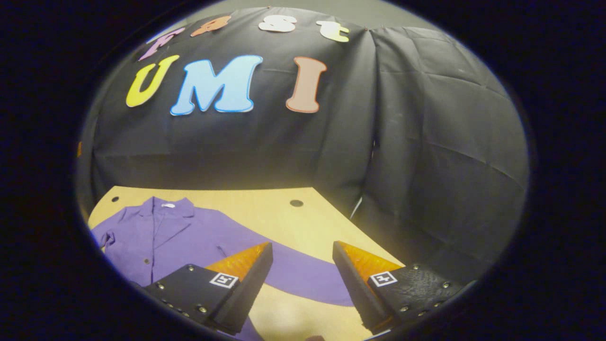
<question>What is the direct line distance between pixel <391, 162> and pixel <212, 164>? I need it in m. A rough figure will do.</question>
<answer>0.83 m</answer>
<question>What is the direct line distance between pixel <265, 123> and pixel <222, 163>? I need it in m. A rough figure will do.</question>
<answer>0.29 m</answer>
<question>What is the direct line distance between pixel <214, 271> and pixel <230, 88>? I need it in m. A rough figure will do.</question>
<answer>0.64 m</answer>
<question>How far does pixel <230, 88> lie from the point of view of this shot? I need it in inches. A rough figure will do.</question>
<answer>18 in</answer>
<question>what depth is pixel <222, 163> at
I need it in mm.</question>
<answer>631 mm</answer>
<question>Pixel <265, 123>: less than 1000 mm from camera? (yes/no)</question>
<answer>yes</answer>
